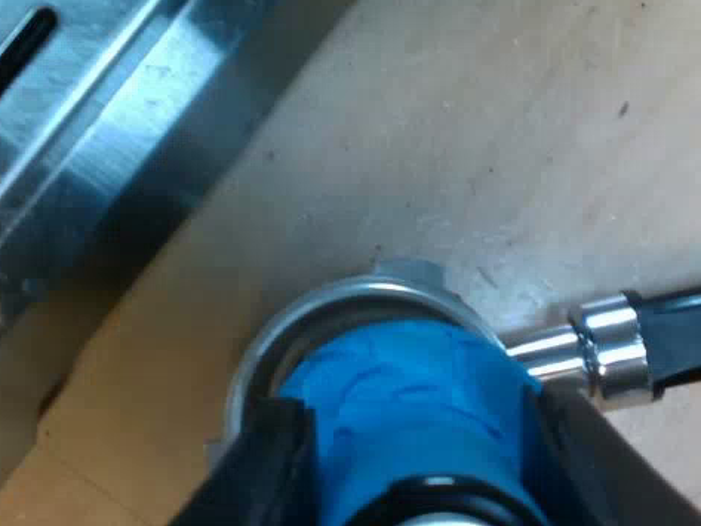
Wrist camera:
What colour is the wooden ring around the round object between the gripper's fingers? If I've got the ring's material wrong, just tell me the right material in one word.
Metal

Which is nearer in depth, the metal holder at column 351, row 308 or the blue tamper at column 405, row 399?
blue tamper

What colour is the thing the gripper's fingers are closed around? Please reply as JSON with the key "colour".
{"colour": "blue"}

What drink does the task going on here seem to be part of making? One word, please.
Coffee

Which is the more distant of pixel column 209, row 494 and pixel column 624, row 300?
pixel column 624, row 300

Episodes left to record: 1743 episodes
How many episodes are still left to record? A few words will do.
1743 episodes

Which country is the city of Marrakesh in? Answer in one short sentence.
Marrakesh is in Morocco.

